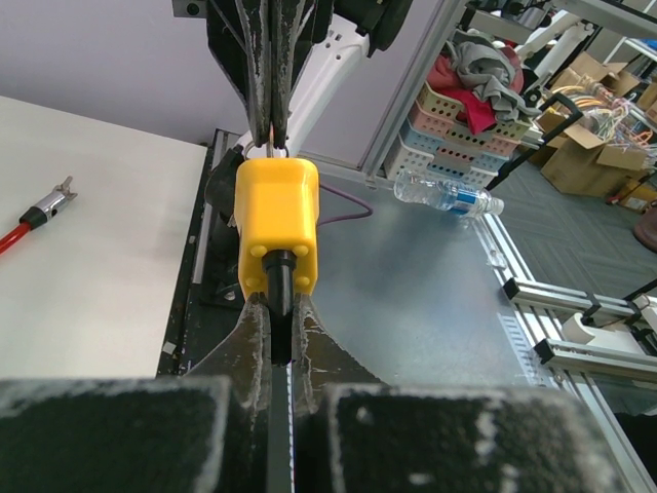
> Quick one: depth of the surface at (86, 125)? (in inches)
26.7 in.
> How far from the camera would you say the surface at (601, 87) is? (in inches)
145.2 in.
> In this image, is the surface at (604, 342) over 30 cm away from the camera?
Yep.
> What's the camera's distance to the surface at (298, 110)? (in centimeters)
48.9 cm.
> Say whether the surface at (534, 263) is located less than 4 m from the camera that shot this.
Yep.
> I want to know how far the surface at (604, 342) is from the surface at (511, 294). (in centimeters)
16.1 cm.
